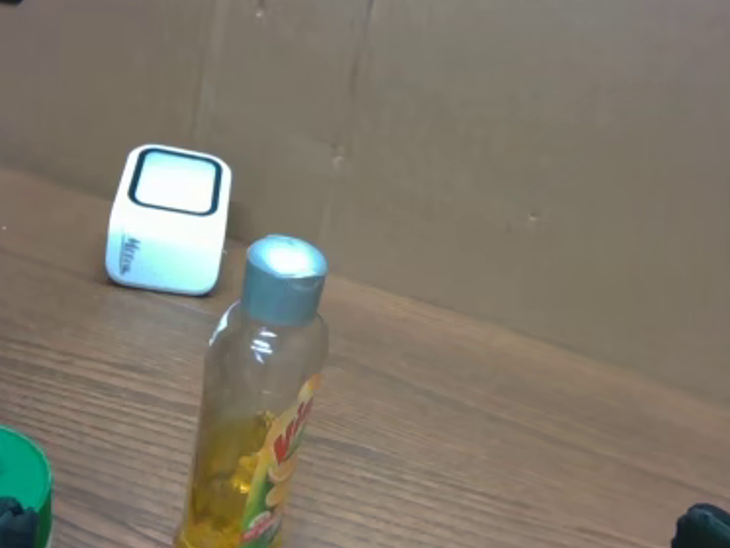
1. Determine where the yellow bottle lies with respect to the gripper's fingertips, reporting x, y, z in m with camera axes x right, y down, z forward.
[-0.038, -0.019, 0.145]
